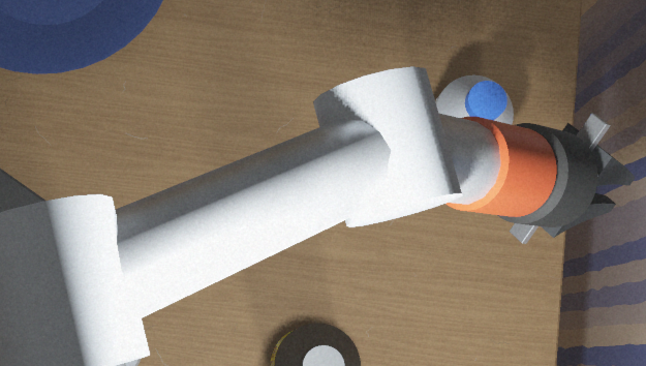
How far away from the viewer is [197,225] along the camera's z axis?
46.1 cm

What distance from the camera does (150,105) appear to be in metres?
0.973

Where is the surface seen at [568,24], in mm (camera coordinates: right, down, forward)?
(226, -146, 1016)

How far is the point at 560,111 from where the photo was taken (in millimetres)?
1002

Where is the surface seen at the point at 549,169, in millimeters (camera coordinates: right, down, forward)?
(129, -8, 634)

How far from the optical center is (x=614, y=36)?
120.0 centimetres

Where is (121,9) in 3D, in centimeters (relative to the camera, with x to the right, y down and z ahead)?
(-18.0, -15.5, 97.3)

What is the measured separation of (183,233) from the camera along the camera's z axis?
0.456m

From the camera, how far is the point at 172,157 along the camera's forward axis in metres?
0.967

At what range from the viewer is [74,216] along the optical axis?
16.61 inches

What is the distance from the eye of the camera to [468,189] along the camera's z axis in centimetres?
59.1

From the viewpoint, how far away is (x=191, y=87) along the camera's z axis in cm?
97.8
